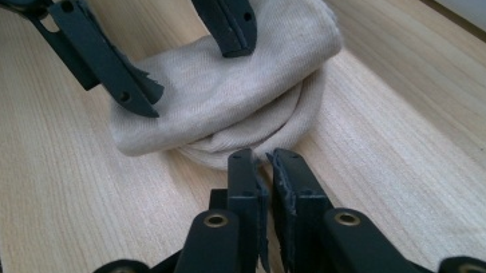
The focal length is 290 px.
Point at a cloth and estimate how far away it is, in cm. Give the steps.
Pixel: (238, 102)
Opposite edges: (138, 154), (336, 27)
Size in pixels = √((336 − 138)² + (154 − 27)²) = 235 px
Physical size ≈ 8.3 cm
Depth = focal length × physical size ÷ size in pixels = 290 × 8.3 ÷ 235 = 10.2 cm
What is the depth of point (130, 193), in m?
0.122
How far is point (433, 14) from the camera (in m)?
0.134
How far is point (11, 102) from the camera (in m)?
0.156
